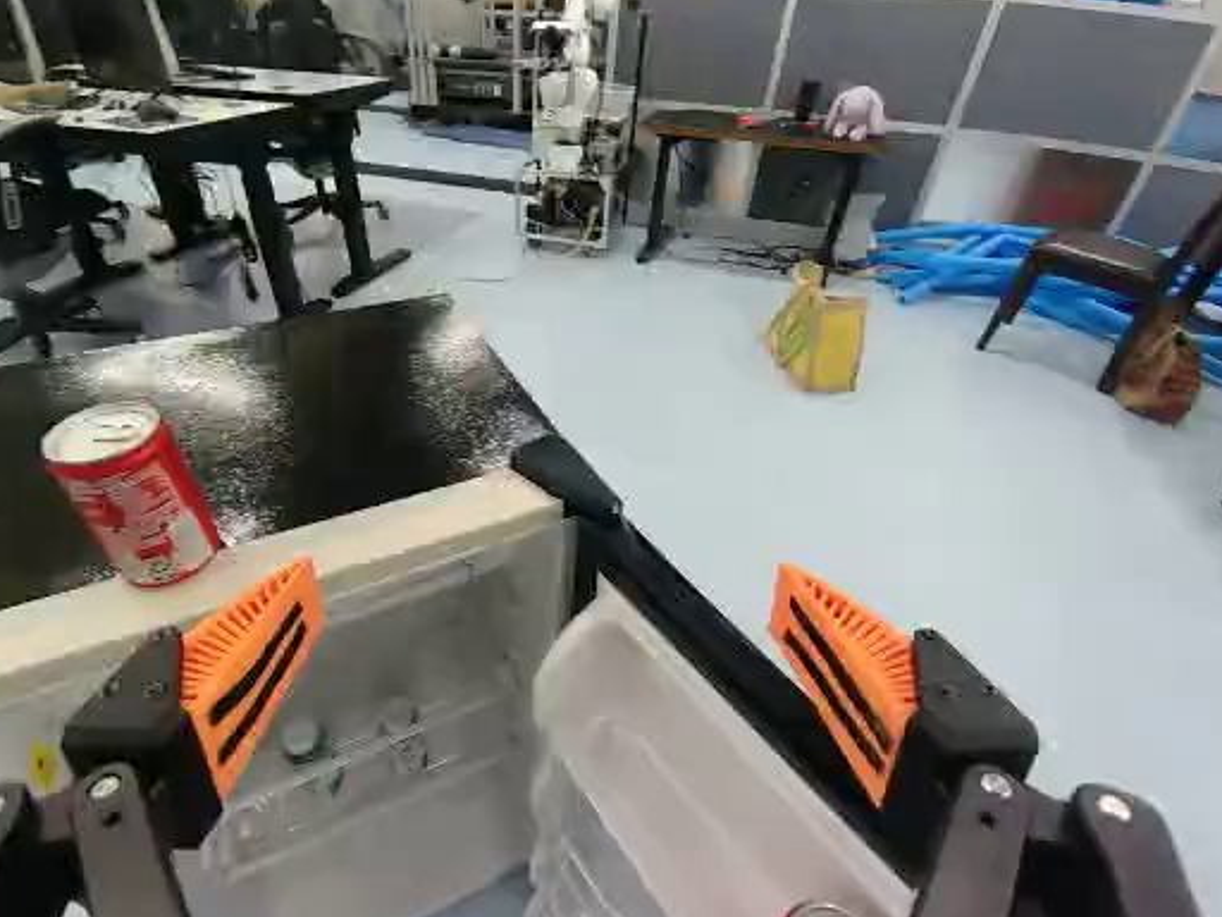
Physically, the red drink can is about eleven centimetres in length.
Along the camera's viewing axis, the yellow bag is one hundred ninety-seven centimetres out.
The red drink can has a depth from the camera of thirty-one centimetres.
